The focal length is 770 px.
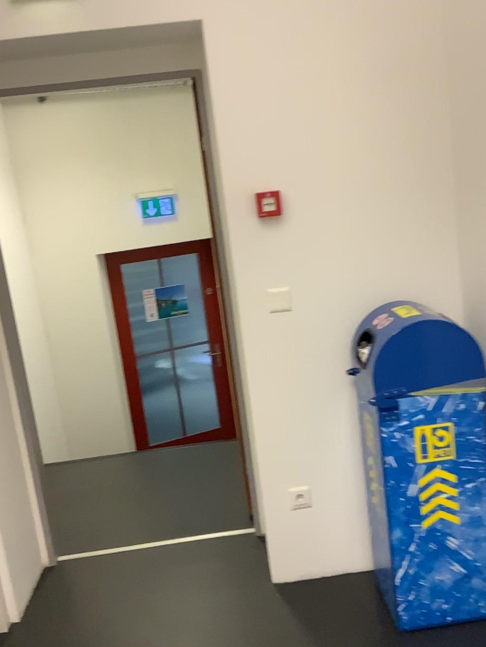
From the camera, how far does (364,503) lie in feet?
9.84

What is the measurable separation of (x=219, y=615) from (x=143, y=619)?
288mm

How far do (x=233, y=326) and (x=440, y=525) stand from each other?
3.33 ft

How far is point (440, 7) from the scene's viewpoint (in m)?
2.62

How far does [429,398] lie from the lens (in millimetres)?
2437

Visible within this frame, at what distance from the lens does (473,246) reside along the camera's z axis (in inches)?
107

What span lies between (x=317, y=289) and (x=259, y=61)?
819 millimetres

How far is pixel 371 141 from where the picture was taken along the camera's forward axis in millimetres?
2724

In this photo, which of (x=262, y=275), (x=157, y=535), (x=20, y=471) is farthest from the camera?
(x=157, y=535)

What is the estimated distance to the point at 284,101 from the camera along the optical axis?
8.83 feet

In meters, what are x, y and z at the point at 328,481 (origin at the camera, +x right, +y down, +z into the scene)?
(0.33, 0.61, 2.95)

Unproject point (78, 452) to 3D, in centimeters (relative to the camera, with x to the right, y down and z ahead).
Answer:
(-104, 82, 489)

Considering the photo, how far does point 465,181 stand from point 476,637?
157 centimetres

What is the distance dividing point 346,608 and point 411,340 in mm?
1078

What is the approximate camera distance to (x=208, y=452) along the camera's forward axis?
4.66m

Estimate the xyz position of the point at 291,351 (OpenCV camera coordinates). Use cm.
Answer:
(18, 10, 285)

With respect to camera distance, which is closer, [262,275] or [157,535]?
[262,275]

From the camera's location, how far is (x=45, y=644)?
2.80m

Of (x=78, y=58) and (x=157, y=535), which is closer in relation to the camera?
(x=78, y=58)

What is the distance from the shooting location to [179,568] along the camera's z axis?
3.23 meters

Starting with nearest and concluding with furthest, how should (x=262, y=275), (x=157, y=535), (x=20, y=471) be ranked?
1. (x=262, y=275)
2. (x=20, y=471)
3. (x=157, y=535)

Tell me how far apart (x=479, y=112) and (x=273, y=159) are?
71 cm
